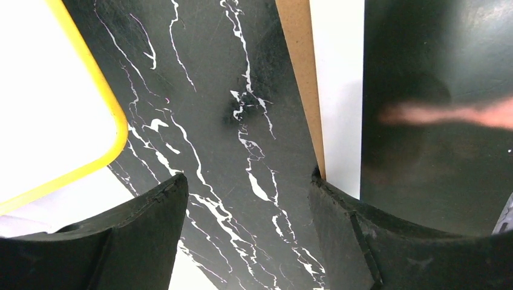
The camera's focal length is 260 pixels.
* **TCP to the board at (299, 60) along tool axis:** 1.2 centimeters.
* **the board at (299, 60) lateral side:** Right.
